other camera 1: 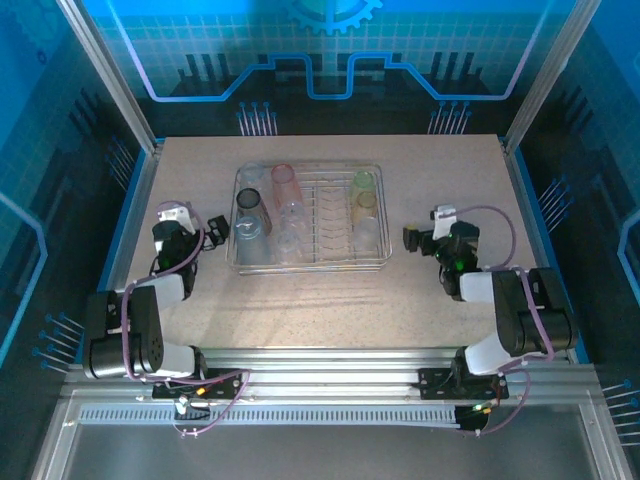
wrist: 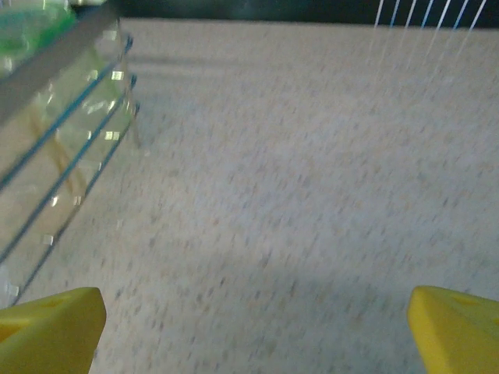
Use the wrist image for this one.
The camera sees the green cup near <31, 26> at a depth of 16.6 centimetres.
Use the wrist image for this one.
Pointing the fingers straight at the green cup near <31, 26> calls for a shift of 12.2 centimetres left and 7.9 centimetres up.
